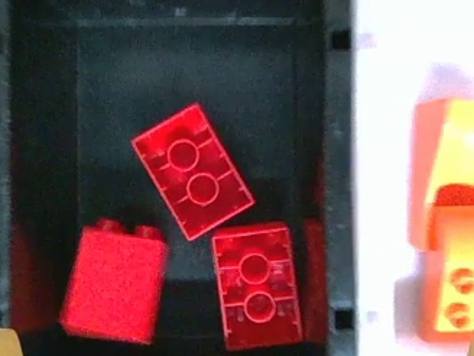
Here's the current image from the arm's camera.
- Would going 50mm forward take the gripper's fingertips beyond the black bin located at (28, 159)?
- no
- To line up with the gripper, should the black bin located at (28, 159) travel right or left across the picture?
- right
